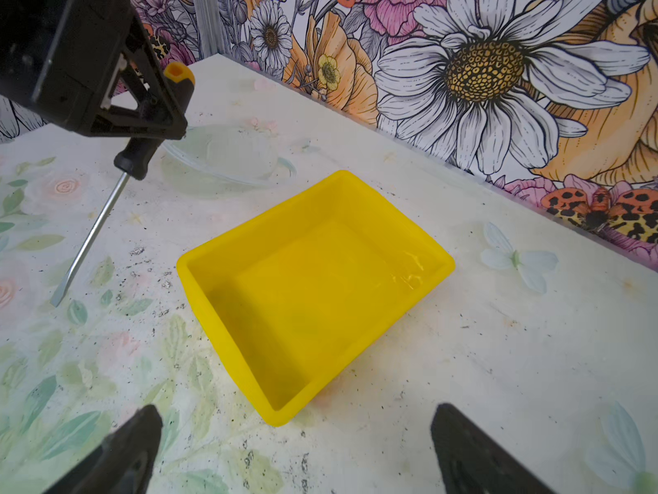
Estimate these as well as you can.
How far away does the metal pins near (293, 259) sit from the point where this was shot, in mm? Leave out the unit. not in the image
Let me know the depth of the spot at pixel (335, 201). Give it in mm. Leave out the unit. 390
